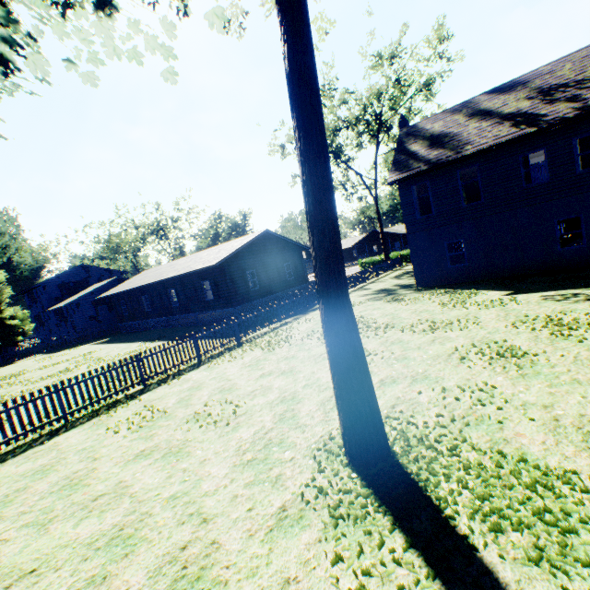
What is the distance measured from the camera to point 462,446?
175 inches

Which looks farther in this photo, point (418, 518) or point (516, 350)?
point (516, 350)

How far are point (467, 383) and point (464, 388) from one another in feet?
1.29

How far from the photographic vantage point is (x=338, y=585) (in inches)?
114

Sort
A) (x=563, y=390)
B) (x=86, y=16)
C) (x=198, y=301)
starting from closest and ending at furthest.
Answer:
(x=563, y=390) < (x=86, y=16) < (x=198, y=301)

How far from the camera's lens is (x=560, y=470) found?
367cm

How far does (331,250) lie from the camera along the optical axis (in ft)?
13.5

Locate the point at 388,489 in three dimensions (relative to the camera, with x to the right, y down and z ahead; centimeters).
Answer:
(124, 258, 390)

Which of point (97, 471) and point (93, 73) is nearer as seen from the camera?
point (97, 471)

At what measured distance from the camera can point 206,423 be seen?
698cm

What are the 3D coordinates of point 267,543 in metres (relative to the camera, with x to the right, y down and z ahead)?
(-0.33, 3.02, 3.59)

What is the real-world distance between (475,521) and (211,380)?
8.41 m

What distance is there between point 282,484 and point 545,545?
313 centimetres

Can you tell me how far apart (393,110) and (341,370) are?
33.3 meters

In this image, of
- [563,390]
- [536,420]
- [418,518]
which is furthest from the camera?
[563,390]

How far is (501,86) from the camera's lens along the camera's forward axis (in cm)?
1844

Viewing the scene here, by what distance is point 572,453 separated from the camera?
3891 millimetres

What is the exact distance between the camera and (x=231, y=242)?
2675 centimetres

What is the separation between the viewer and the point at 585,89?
555 inches

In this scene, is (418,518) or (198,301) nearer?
(418,518)

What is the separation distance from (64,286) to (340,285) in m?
50.1

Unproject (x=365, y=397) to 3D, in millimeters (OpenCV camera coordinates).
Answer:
(1036, 1509, 4332)

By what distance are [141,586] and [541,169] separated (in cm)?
2997
